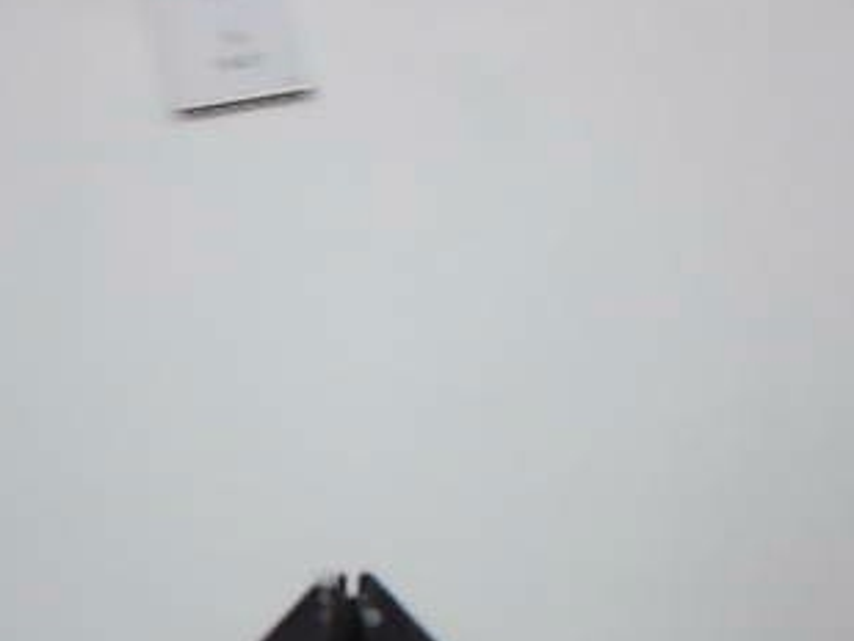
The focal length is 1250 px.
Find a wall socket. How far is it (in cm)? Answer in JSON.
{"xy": [233, 26], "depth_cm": 78.3}
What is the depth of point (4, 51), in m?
0.77
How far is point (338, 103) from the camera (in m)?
0.79
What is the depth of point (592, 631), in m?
0.81
